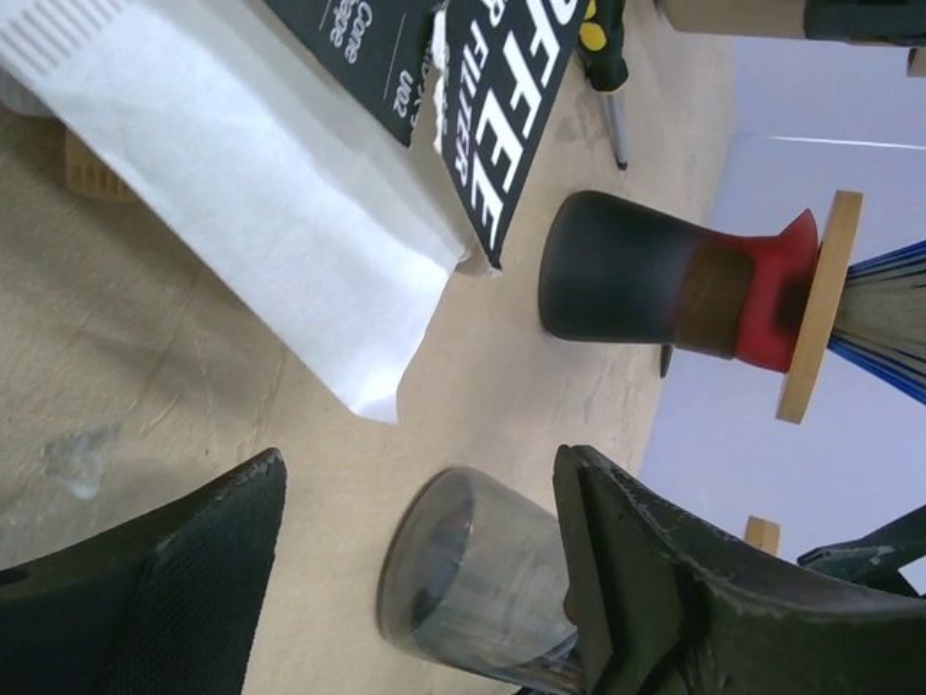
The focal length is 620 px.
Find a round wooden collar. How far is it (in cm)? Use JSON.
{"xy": [848, 201], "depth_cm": 28.2}
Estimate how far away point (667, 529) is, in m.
0.092
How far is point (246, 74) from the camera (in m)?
0.094
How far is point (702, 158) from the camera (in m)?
0.700
